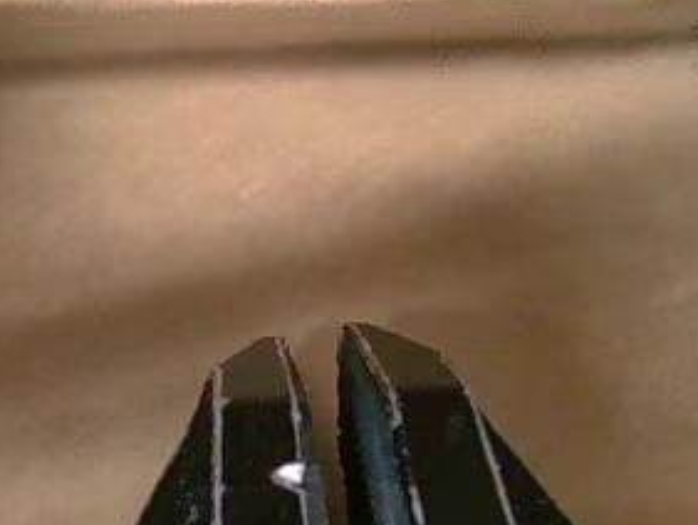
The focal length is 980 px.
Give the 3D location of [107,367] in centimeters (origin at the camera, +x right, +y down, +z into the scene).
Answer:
(-2.6, 1.1, 10.2)

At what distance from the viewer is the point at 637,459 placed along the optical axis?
10.7 cm

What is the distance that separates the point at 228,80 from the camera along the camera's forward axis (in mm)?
127

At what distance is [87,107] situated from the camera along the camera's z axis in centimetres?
12.2

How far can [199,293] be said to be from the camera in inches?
4.28

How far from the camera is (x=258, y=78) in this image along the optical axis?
127mm

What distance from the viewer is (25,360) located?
0.102 meters

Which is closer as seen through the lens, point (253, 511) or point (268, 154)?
point (253, 511)

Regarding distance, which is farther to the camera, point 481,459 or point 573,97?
point 573,97

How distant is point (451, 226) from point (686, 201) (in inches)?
1.20

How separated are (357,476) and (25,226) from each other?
5.4cm

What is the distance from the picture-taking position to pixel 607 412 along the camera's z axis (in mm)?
111

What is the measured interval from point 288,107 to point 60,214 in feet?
0.106

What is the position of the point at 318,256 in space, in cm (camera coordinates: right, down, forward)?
(-0.4, -0.1, 11.3)

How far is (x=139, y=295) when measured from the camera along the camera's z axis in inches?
4.27

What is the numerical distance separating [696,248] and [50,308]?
0.253 ft

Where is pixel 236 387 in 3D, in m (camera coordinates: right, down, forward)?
(-0.009, 0.010, 0.080)

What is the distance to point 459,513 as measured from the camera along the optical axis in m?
0.071

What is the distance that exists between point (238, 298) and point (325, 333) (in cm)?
1.1

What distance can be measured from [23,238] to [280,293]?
0.101 ft
